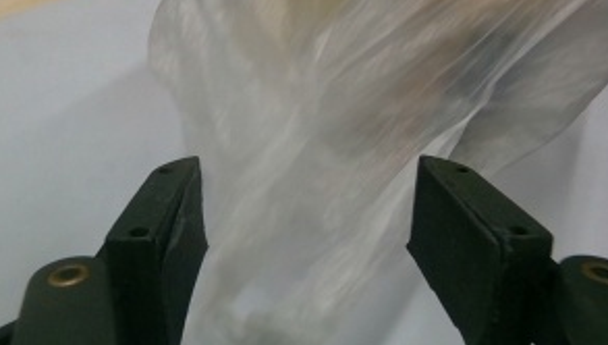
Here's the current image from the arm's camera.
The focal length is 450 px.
Please give distance of pixel (x=160, y=142) from pixel (x=582, y=287). [inches]
10 inches
Does the gap between the lens and pixel (x=131, y=111) exceed 6 inches?
yes
dist pixel (x=131, y=111) to pixel (x=561, y=171)? [inches]
11 inches
Distance of pixel (x=428, y=339) from the lens? [inches]
9 inches
Work out how far pixel (x=561, y=171) is from the camera's viewpoint. [inches]
12 inches
I need to know: is pixel (x=1, y=314) over 4 inches from the camera?
yes
If I'm looking through this camera, how far away is pixel (x=582, y=287)? [inches]
3 inches
Along the viewing direction, how far away is pixel (x=160, y=142)? [inches]
11 inches
